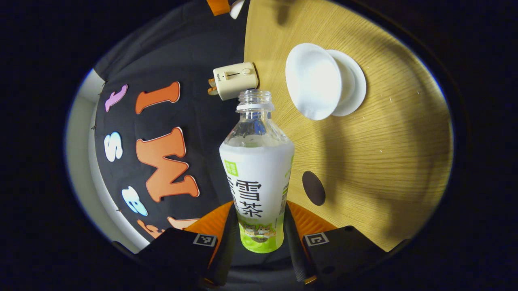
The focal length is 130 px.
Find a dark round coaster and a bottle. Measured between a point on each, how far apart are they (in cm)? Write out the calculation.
Dark round coaster: pixel (313, 188), depth: about 23.5 cm
Bottle: pixel (257, 148), depth: about 7.7 cm
Offset across the image: about 14.7 cm
Depth offset = 23.5 - 7.7 = 15.8 cm
Distance = sqrt(offset across the image^2 + depth offset^2) = sqrt(14.7^2 + 15.8^2) = 21.6 cm
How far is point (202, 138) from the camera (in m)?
0.511
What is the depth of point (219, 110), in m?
0.550
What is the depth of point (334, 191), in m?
0.174
